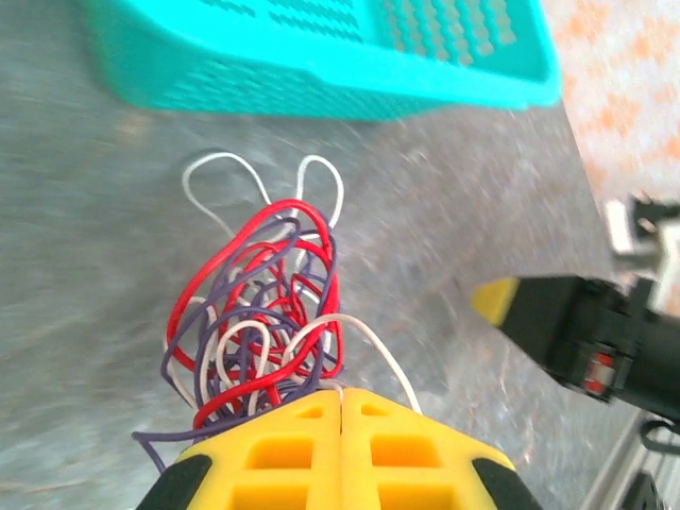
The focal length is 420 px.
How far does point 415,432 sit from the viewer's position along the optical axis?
72 mm

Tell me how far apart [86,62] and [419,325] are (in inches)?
9.25

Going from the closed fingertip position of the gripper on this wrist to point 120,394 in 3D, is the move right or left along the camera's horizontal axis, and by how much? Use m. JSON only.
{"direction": "left", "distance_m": 0.086}

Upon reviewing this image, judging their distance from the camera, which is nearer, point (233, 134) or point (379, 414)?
point (379, 414)

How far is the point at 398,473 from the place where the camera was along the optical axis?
0.061 metres

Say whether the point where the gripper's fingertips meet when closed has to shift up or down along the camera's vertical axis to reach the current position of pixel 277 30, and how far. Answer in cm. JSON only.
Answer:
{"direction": "up", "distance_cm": 9.6}

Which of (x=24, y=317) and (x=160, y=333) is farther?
(x=160, y=333)

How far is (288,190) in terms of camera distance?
0.237 m

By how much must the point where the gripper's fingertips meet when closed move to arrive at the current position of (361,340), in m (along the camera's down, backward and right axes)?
(0.015, -0.155, 0.015)

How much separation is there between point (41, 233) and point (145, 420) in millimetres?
84

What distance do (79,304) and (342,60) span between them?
0.134 metres

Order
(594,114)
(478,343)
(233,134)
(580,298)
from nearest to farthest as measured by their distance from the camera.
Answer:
(233,134) < (580,298) < (478,343) < (594,114)

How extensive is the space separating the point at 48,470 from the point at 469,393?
253 mm

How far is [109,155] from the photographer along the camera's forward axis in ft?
0.591

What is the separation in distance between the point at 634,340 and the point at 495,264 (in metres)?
0.156

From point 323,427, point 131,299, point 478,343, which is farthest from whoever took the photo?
point 478,343

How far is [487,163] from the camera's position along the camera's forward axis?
1.268 feet

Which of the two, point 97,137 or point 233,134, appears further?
point 233,134

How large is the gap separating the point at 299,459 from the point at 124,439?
12.3 cm

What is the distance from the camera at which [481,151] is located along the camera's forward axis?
0.385 meters

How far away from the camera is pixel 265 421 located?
0.249 ft

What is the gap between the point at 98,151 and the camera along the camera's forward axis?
0.178 meters

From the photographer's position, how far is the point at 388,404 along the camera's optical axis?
8.3 cm

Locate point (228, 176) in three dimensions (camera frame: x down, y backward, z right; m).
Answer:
(-0.041, -0.215, -0.054)

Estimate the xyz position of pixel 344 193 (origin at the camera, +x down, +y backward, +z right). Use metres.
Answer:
(-0.039, -0.263, 0.006)

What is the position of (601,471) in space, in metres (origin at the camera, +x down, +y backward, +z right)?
(0.211, -0.405, 0.261)

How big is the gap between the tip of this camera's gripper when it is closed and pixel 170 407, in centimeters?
11.2
